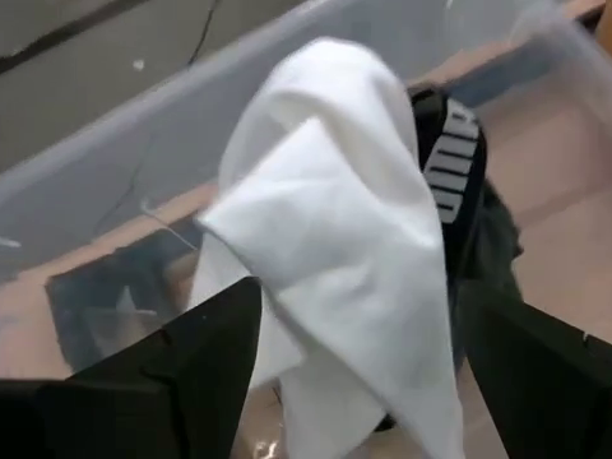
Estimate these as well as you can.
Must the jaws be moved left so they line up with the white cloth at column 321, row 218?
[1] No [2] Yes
2

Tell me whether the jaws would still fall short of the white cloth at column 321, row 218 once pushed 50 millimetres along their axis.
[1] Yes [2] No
2

